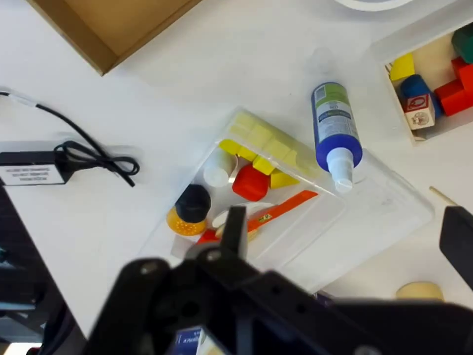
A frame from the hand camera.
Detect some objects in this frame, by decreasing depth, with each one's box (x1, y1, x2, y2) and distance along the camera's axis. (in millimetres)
clear plastic container: [139, 110, 433, 288], 669 mm
yellow block: [270, 169, 300, 189], 552 mm
yellow block: [253, 156, 275, 175], 531 mm
yellow block: [237, 146, 257, 161], 530 mm
yellow block: [219, 140, 241, 155], 520 mm
yellow block: [246, 125, 273, 149], 488 mm
yellow block: [263, 138, 291, 161], 482 mm
red block: [435, 80, 471, 116], 466 mm
brown cardboard box: [28, 0, 202, 75], 460 mm
wooden letter block: [404, 94, 435, 130], 446 mm
yellow block: [390, 53, 415, 81], 441 mm
blue glue bottle: [311, 48, 363, 193], 381 mm

